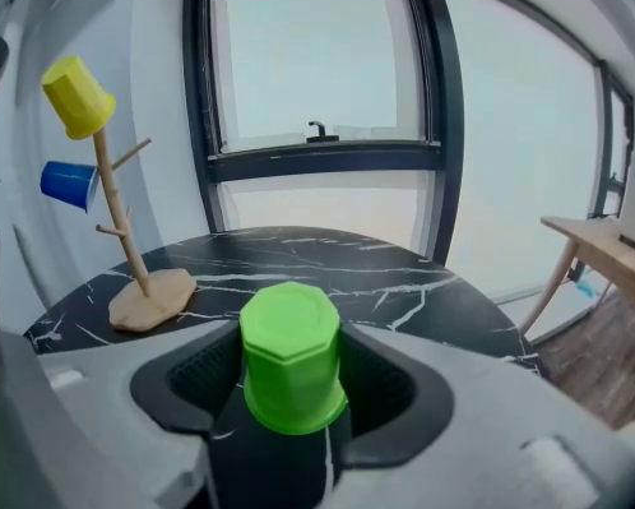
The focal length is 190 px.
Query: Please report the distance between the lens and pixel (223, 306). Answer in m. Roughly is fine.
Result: 0.26 m.
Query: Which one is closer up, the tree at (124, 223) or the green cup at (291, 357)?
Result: The green cup.
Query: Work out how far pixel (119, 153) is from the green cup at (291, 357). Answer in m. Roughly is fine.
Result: 0.63 m.
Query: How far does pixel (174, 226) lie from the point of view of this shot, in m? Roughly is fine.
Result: 0.48 m.
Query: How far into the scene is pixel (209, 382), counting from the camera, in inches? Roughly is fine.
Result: 3 in.
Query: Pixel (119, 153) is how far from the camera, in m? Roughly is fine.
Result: 0.31 m.
